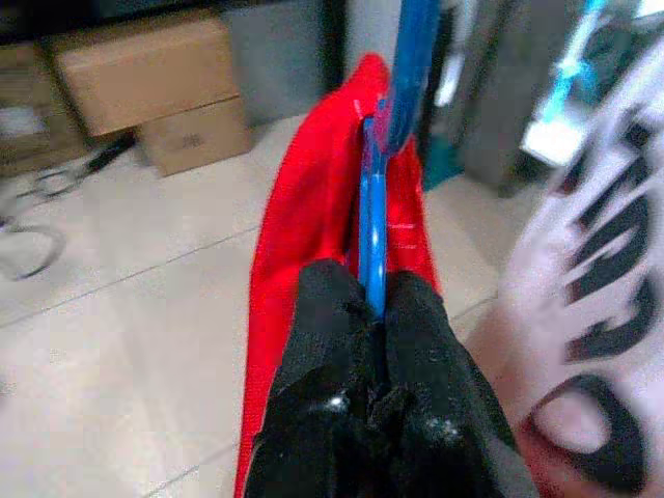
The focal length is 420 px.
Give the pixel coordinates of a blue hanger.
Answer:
[386,156]

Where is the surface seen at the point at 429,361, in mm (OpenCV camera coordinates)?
(15, 18, 64)

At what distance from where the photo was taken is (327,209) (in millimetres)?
125

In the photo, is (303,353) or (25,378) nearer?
(303,353)

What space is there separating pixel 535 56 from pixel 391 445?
1.163m

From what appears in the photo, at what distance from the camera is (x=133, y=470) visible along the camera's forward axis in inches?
31.06

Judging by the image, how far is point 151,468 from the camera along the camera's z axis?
0.791 metres

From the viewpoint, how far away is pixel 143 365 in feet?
3.001

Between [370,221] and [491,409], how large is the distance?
49mm

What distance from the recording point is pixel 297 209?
0.131 meters

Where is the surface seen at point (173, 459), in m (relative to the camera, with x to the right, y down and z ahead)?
(-0.295, 0.406, 0.801)

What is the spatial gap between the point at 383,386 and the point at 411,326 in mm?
12

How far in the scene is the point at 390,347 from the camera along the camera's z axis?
69 mm

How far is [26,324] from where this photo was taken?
99.3 cm

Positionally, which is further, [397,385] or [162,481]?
[162,481]

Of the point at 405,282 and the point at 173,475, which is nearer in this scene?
the point at 405,282

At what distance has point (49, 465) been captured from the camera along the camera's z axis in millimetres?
796
